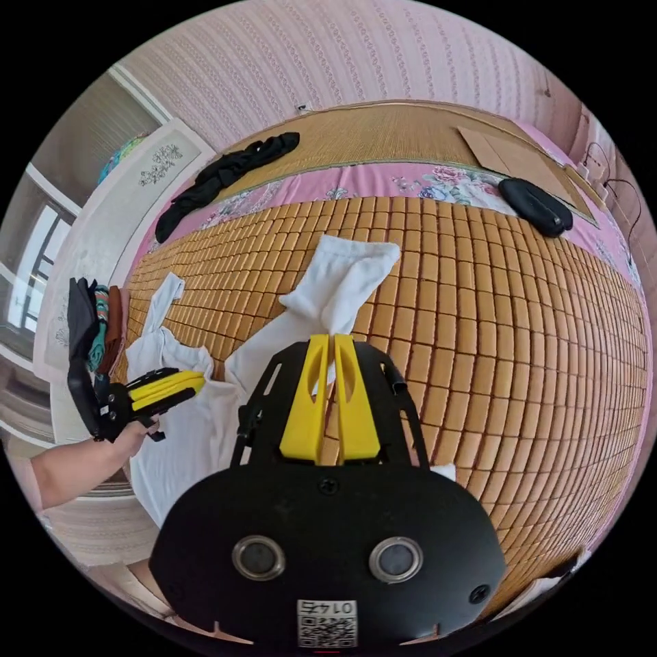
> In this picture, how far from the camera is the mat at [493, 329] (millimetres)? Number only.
176
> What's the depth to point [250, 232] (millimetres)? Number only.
354
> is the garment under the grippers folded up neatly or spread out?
it's spread out loosely, not neatly folded.
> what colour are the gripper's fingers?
the gripper's fingers are yellow.
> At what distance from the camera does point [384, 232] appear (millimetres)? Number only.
254
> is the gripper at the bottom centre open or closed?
pretty much closed
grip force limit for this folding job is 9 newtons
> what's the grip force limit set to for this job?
the grip force limit is 9 newtons.
